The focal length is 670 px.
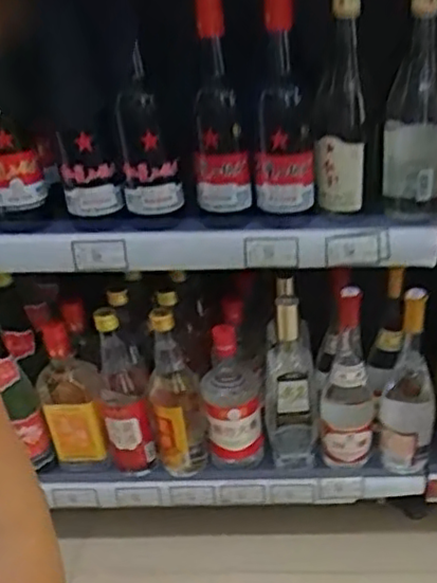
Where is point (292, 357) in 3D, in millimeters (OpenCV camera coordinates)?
(99, 88, 888)

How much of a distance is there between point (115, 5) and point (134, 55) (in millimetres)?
46

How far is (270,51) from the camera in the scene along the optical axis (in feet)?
2.461

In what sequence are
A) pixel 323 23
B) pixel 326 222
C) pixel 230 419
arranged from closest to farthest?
pixel 323 23 → pixel 326 222 → pixel 230 419

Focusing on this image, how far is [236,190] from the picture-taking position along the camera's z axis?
806 mm

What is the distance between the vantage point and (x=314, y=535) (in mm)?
983

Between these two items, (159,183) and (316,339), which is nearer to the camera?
(159,183)

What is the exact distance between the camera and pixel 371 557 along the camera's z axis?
37.61 inches

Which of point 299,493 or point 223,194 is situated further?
point 299,493

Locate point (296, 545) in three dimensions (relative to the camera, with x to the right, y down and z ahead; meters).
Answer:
(0.119, 0.392, 0.986)

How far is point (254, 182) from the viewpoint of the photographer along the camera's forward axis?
2.642 ft

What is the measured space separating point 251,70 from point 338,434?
456 mm

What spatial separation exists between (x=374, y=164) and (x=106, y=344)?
39.9cm

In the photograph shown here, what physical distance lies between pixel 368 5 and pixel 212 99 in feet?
0.616

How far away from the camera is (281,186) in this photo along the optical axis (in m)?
0.799

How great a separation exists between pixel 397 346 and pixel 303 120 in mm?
328

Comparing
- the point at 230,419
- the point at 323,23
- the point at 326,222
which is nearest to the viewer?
the point at 323,23

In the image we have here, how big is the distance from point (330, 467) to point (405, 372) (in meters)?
0.175

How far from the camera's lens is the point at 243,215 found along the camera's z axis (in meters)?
0.817

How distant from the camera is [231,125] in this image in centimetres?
78.3

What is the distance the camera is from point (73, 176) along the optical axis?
0.820 metres

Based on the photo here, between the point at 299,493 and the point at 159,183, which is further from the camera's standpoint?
the point at 299,493

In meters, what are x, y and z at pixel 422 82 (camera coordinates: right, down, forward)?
(0.223, -0.223, 0.758)
